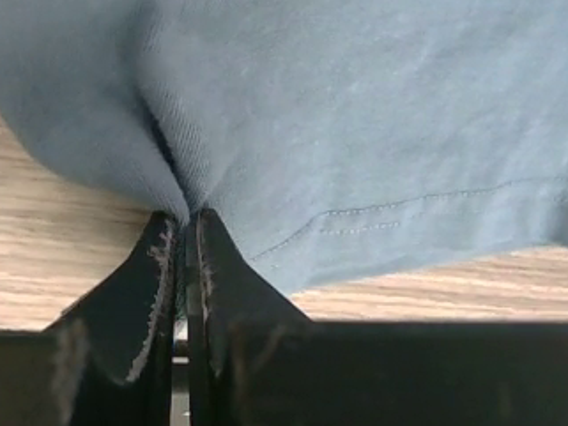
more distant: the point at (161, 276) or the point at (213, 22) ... The point at (213, 22).
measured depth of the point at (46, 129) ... 5.7 inches.
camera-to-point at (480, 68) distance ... 7.4 inches.
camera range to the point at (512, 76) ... 7.7 inches.
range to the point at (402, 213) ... 8.2 inches.
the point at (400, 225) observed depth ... 8.2 inches.
